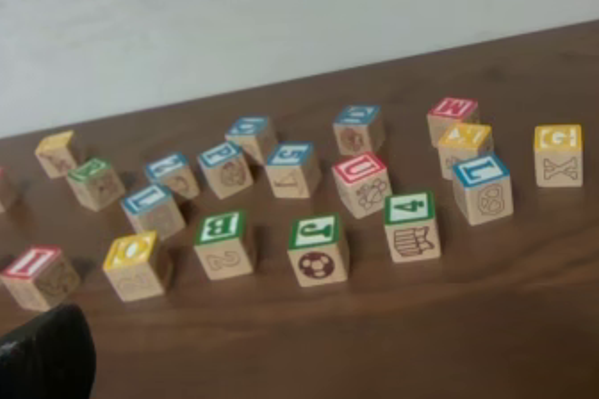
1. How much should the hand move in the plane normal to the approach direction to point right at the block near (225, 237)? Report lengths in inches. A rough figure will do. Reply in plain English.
The alignment correction needed for the block near (225, 237) in the gripper's own frame is 4 inches left and 5 inches down.
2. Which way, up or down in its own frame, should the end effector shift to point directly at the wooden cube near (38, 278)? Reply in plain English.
In gripper coordinates, the vertical direction toward the wooden cube near (38, 278) is down.
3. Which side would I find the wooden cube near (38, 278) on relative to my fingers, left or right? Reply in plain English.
Horizontally, the wooden cube near (38, 278) is offset from the gripper to the left.
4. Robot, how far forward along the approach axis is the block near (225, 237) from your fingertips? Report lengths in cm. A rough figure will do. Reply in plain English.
The gripper's remaining advance to be level with the block near (225, 237) is 23 centimetres.
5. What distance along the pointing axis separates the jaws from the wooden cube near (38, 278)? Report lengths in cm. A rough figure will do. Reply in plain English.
The forward distance from the fingertips along the gripper's pointing direction to the wooden cube near (38, 278) is 22 centimetres.
